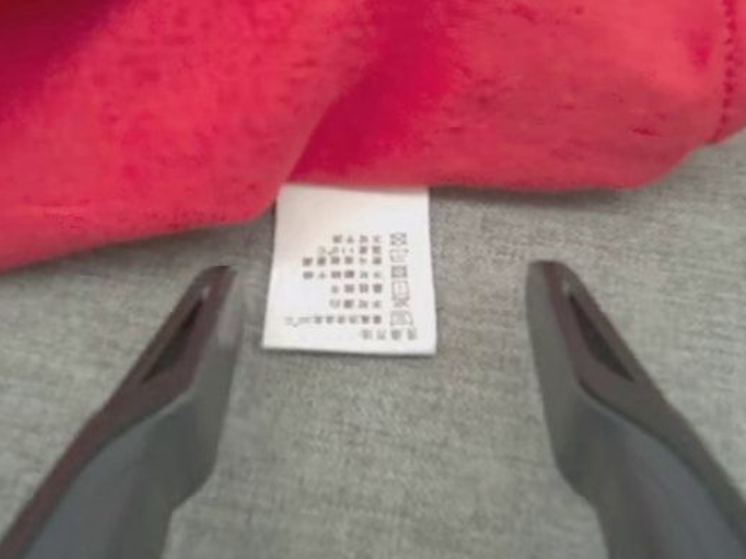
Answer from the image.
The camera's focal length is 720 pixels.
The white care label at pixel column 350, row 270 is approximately 1.0 inches in width.
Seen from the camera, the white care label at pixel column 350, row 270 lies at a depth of 4.5 inches.
